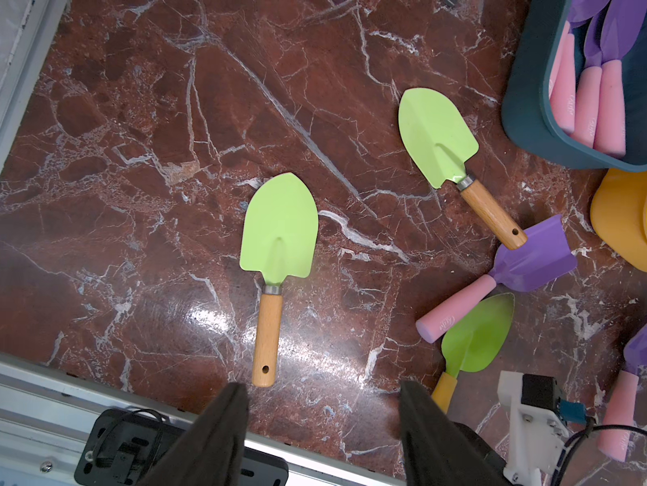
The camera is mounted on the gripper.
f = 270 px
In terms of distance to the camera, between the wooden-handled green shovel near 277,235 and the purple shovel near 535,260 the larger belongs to the purple shovel.
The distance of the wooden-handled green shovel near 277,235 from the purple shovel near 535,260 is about 30 cm.
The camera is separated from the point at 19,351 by 25 cm.
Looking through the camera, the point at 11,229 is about 24 cm away.
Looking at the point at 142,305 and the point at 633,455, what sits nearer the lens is the point at 142,305.
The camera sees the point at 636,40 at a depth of 31 cm.
